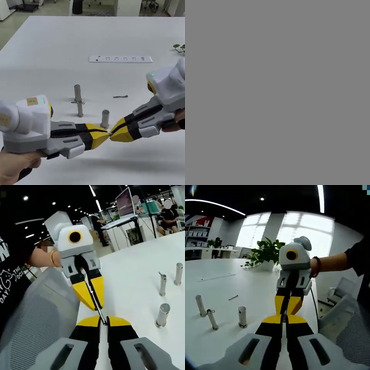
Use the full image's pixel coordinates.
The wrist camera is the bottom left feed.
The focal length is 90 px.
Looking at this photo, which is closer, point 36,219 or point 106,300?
point 106,300

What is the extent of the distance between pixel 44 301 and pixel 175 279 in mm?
414

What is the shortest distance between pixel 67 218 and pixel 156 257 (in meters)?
5.066

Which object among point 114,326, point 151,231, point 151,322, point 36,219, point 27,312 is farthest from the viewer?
point 36,219

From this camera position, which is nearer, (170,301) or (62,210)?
(170,301)

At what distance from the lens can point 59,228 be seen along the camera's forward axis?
18.0 centimetres

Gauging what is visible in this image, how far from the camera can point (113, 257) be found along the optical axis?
1.672ft

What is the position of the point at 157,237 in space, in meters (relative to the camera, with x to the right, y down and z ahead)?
(1.482, -0.930, 1.574)

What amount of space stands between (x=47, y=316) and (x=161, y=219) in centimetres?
261.1

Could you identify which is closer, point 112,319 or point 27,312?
point 112,319

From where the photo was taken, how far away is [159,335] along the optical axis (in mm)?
122

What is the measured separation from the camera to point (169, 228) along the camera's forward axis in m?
1.360

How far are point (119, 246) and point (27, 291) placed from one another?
2.001 m

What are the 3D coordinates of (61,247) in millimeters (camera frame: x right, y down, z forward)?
(-65, -62, 177)

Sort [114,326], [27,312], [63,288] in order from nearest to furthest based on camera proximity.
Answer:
[114,326] < [27,312] < [63,288]

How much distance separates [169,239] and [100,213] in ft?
16.586

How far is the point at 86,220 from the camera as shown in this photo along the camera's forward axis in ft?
14.543

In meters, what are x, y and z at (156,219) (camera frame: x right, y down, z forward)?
(1.584, -1.475, 1.551)

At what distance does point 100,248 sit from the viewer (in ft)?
11.904

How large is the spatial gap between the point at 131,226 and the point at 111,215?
136.25 inches

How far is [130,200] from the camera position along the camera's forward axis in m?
0.441

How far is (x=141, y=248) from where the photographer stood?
0.444 metres

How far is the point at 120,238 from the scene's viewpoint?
1798 millimetres
